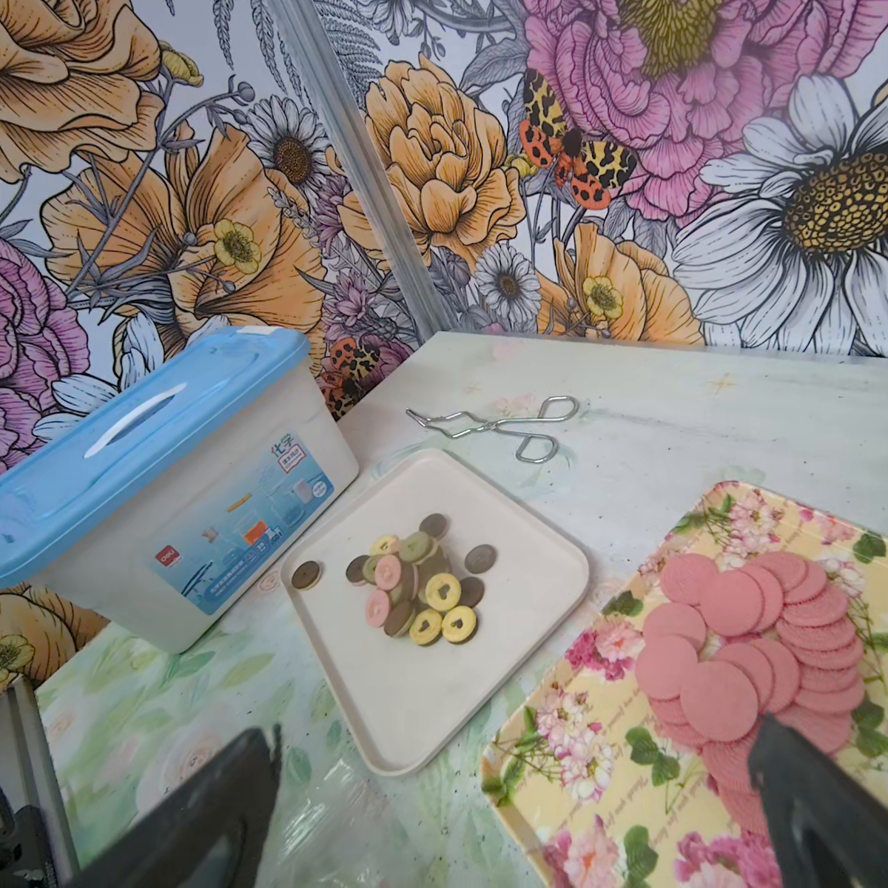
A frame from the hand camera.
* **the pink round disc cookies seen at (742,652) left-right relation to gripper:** Right
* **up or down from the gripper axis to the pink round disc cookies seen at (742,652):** Down
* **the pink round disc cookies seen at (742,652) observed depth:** 31 cm
